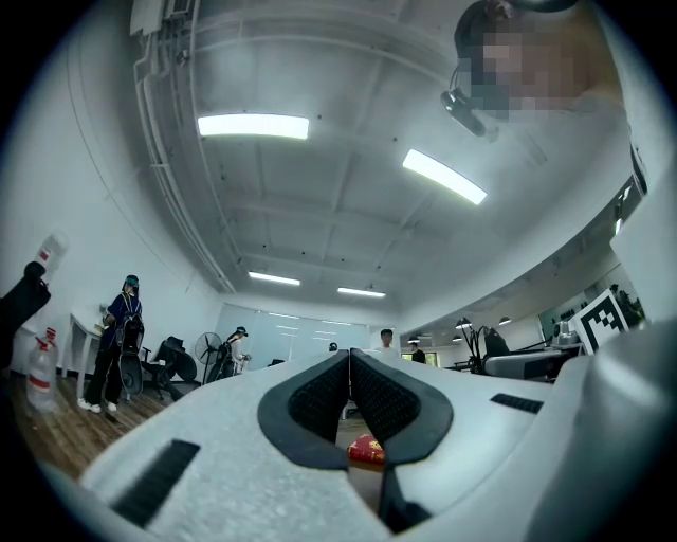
closer one? point (419, 161) / point (194, 265)
Answer: Point (419, 161)
how far away is point (467, 273) from the camera in this shot
Answer: 2.8 metres
Determine whether point (216, 167) is positioned at a distance of less than 0.99 metres from the camera. Answer yes or no.
Answer: No
In this image, is point (279, 270) over 1.9 metres away from the camera? Answer yes or no.
Answer: Yes
I'd like the distance from the camera to point (198, 271).
Answer: 3.0 metres
So how far away from us is point (455, 273) in this picture?
Answer: 3.2 metres
